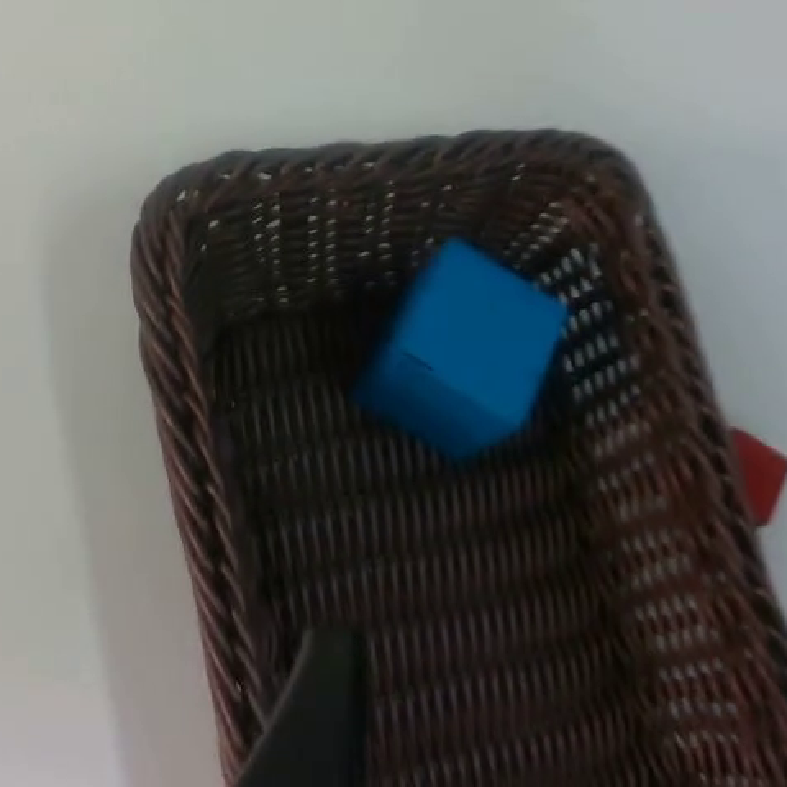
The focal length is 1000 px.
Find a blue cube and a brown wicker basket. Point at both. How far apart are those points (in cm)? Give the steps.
Blue cube: at (463, 345), depth ≈ 33.3 cm
Brown wicker basket: at (179, 395), depth ≈ 30.4 cm
Gap across the image ≈ 9.2 cm
Depth gap = 33.3 - 30.4 = 2.9 cm
Total distance = sqrt(gap across the image^2 + depth gap^2) = sqrt(9.2^2 + 2.9^2) = 9.6 cm
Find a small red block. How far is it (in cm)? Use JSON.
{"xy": [761, 473], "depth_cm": 39.8}
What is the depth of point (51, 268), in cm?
37.5
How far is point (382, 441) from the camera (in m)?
0.379
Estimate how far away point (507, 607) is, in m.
0.376
